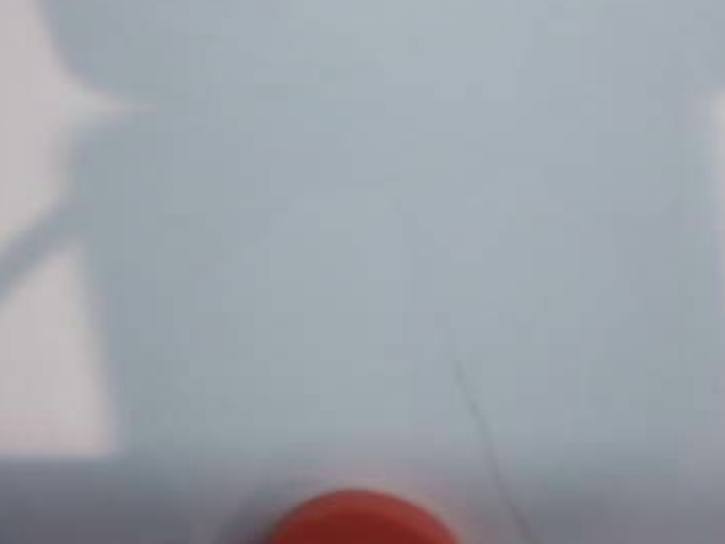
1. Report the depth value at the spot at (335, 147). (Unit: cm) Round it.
9 cm
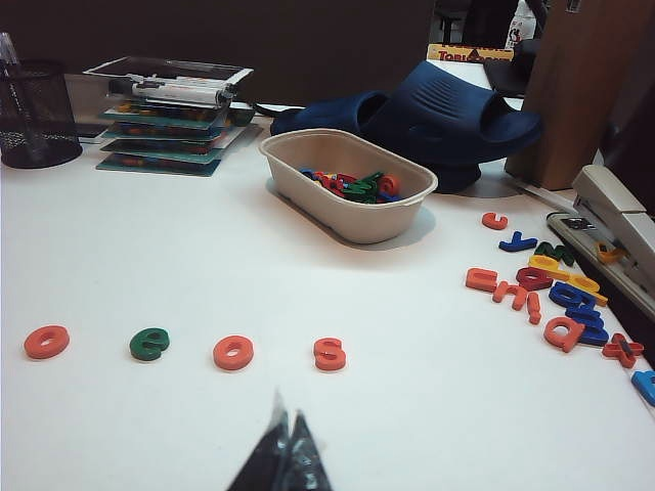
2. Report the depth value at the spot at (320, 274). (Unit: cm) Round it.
38 cm
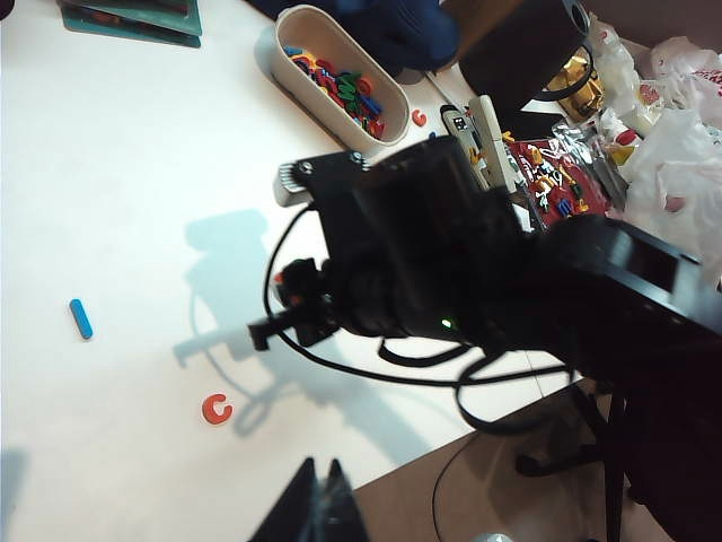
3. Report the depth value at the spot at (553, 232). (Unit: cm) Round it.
26 cm
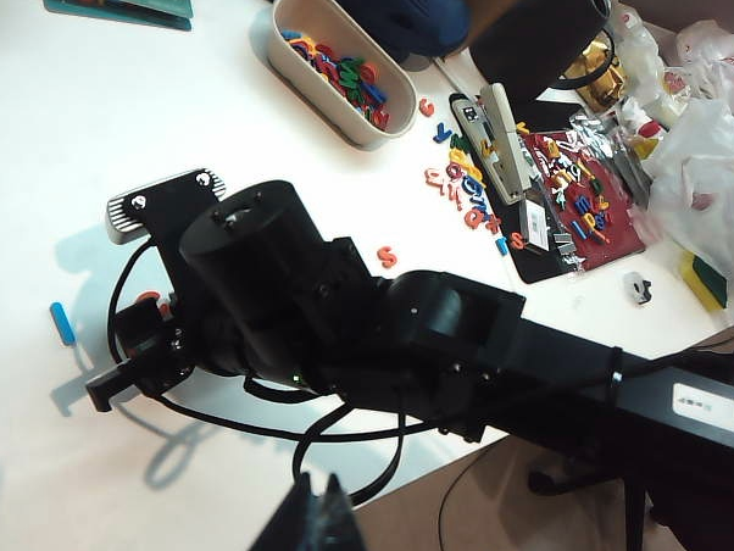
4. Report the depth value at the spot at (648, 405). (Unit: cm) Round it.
22 cm
